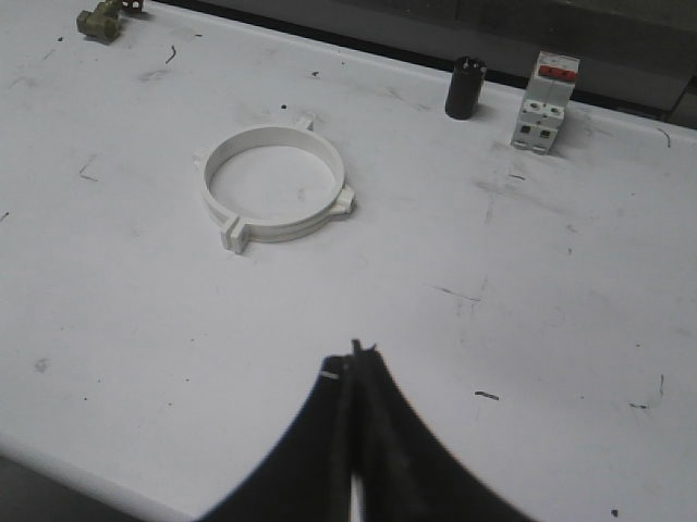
The picture puts the point at 402,29 at a depth of 57.2cm.
Between the point at 122,181 and the point at 402,29, the distance is 32.5cm.
Along the camera's viewing axis, the point at 650,75 is 51.7cm out.
Between the point at 122,181 and the point at 33,437, the greater distance from the camera belongs to the point at 122,181.
Between the point at 547,195 and the point at 467,37, the object deeper in the scene is the point at 467,37.
